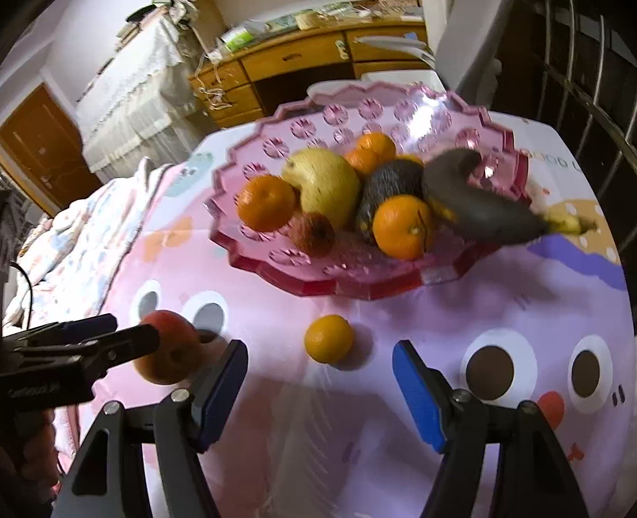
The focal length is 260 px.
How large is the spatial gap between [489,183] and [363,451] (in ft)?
0.730

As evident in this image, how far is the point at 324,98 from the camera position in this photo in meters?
0.271

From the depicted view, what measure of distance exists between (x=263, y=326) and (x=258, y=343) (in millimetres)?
16

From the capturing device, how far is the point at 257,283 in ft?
0.766

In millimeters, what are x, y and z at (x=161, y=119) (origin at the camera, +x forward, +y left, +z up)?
(1107, 892, 818)

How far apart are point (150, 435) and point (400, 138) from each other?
32.1cm

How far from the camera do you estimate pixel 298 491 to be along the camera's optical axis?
128 millimetres

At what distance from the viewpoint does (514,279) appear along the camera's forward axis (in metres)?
0.166

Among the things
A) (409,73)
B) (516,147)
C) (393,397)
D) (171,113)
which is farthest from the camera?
(171,113)

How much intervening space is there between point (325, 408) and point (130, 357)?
0.135m

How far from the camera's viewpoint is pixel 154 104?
40.25 inches

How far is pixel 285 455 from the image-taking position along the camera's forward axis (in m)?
0.147

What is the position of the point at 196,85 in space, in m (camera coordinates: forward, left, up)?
(1.011, 0.640, 0.929)

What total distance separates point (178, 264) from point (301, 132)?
8.51 inches

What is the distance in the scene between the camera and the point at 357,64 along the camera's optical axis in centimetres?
82.4

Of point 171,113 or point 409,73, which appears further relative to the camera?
point 171,113

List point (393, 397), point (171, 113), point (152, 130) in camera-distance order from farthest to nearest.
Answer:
point (152, 130)
point (171, 113)
point (393, 397)

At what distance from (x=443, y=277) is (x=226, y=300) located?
19.4cm

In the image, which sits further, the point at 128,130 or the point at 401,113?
the point at 128,130

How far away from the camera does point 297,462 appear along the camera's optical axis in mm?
142

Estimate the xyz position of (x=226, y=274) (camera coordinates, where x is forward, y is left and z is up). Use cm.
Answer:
(25.1, 9.5, -1.5)

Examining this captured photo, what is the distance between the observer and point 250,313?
0.219m

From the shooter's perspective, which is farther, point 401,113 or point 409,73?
point 409,73
